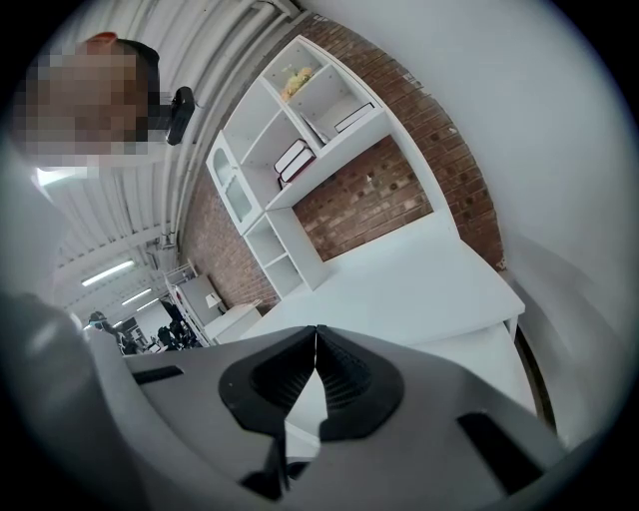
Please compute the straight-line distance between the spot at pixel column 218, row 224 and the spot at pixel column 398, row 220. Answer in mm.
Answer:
1905 millimeters
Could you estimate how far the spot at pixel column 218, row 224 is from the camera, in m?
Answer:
1.64 meters
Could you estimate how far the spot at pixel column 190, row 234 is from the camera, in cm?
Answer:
225 centimeters
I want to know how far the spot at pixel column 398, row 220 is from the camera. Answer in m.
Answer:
0.76 meters
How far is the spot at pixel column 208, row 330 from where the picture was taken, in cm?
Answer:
142 centimeters
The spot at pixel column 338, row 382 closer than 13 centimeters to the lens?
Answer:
yes
